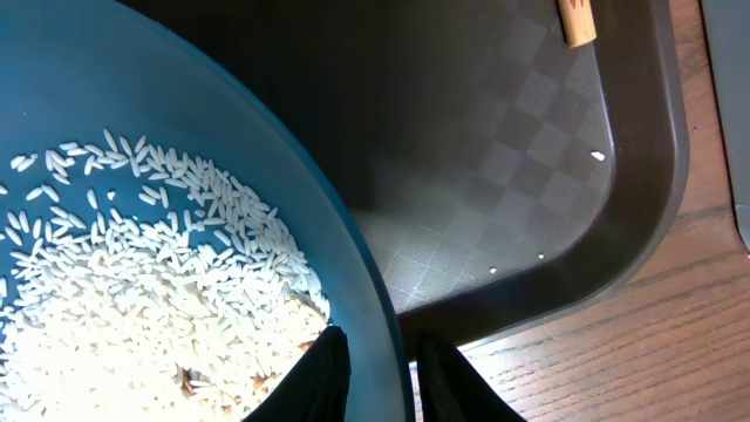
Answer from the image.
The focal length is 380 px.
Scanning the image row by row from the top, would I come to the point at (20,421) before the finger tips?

No

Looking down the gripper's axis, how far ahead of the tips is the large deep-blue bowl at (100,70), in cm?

3.6 cm

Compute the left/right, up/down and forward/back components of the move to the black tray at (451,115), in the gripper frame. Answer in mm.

Right: 25 mm, up: 46 mm and forward: 55 mm

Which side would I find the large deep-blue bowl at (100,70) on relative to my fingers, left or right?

Left

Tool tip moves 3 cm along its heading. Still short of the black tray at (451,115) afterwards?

Yes

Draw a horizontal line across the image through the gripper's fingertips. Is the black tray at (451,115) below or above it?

Above

